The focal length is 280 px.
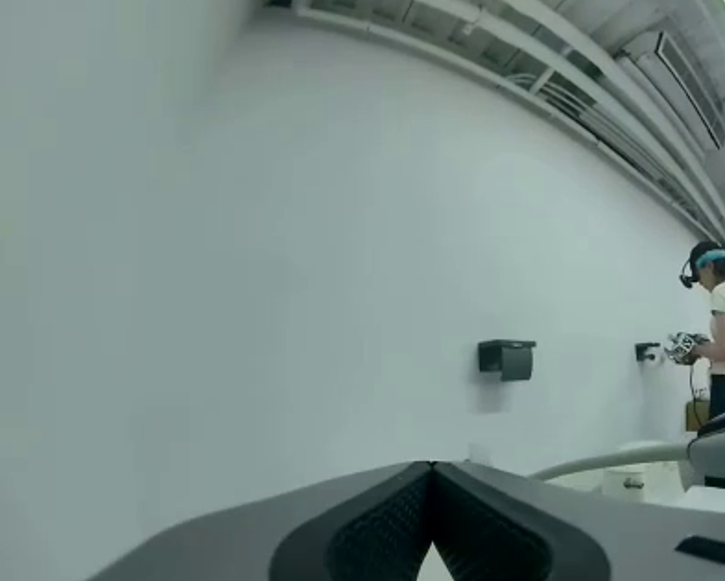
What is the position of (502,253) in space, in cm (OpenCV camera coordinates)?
(50.8, -14.8, 94.0)

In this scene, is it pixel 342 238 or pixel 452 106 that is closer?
pixel 342 238

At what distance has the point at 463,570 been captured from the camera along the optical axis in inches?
2.55

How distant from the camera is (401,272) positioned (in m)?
0.839

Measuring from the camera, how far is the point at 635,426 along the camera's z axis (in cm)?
83.6

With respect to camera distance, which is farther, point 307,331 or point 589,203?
point 589,203

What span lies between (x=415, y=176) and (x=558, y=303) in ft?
2.454

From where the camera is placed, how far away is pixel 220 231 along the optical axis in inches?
30.36

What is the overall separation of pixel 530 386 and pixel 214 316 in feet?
3.253

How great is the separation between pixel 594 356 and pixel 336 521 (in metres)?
1.319

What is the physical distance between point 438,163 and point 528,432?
3.404 ft

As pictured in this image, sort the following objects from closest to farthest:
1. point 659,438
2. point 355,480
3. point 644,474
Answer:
point 355,480 < point 644,474 < point 659,438

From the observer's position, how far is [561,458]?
733mm

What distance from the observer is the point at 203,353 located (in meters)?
0.679

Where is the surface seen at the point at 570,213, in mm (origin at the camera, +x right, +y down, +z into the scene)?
(992, -418, 1108)

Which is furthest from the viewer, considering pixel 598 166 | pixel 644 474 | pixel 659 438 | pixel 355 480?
pixel 598 166

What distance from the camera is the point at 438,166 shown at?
985mm

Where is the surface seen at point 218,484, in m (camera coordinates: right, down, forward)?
(-0.378, 0.451, 0.581)

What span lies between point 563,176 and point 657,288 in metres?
1.031

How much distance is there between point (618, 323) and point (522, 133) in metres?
1.098

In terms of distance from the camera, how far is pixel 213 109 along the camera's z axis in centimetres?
87.1

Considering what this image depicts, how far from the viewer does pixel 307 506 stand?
0.230 ft
